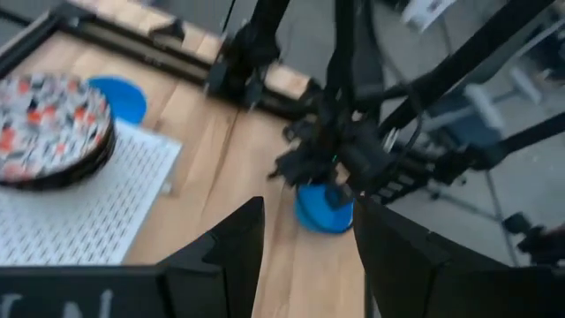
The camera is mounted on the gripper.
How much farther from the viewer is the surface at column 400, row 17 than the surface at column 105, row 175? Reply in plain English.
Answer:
Looks like 333 centimeters.
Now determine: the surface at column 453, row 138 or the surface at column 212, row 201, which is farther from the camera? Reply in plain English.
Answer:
The surface at column 453, row 138 lies farther out.
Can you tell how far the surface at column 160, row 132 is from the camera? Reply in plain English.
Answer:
55 centimeters, roughly.
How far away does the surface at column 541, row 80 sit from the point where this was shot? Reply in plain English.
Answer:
The depth is 389 centimeters.
